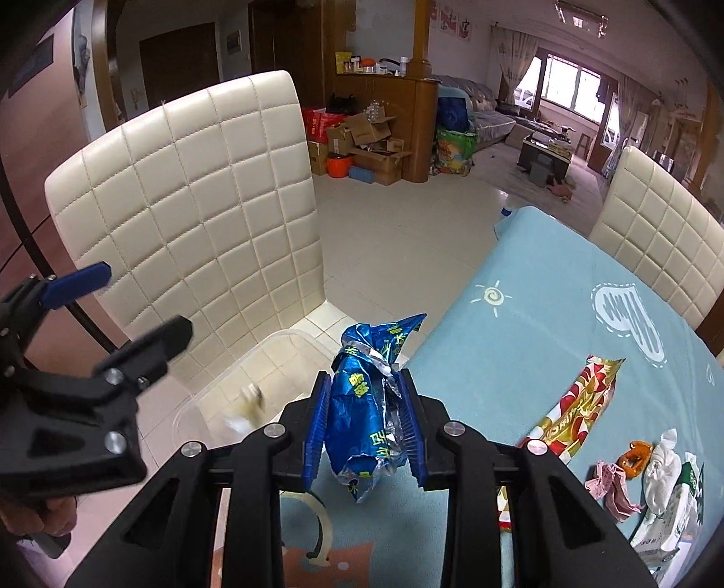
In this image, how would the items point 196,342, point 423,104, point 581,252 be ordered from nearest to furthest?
1. point 581,252
2. point 196,342
3. point 423,104

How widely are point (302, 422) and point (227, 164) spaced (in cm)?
37.1

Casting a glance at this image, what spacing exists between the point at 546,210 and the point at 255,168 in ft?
8.24

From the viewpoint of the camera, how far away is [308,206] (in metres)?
0.44

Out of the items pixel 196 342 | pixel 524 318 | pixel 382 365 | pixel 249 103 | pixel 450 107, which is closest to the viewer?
pixel 382 365

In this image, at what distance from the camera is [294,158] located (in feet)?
1.23

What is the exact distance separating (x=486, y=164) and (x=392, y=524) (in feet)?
10.55

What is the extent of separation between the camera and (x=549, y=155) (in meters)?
2.11

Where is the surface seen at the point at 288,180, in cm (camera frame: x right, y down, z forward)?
(-11.3, -19.8, 38.9)

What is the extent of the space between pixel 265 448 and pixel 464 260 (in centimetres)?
155.7

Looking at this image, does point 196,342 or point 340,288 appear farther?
point 340,288

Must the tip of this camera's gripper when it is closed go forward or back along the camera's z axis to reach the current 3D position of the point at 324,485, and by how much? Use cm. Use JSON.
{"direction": "forward", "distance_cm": 2.8}

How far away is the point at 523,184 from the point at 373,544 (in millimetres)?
3024

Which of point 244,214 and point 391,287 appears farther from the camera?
point 391,287

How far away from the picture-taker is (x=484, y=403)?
0.19m

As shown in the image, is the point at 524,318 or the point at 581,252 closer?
the point at 524,318

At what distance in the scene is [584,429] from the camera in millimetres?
148

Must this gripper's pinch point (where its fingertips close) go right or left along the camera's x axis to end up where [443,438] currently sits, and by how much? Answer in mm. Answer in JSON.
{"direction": "right", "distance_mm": 22}

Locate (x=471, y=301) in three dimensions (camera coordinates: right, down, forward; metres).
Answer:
(0.109, -0.007, 0.263)

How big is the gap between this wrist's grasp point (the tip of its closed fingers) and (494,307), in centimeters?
18.4

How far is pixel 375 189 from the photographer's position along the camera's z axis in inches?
77.53

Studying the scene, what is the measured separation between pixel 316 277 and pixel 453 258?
43.84 inches

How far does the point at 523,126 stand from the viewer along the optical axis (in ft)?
10.18

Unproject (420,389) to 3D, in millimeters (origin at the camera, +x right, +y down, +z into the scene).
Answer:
(44, 62, 203)

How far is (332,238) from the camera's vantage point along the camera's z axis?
1569mm

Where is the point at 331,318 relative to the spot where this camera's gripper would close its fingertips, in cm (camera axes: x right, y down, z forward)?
(-7.1, -1.3, 50.5)

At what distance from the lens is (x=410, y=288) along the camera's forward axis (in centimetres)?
133.6
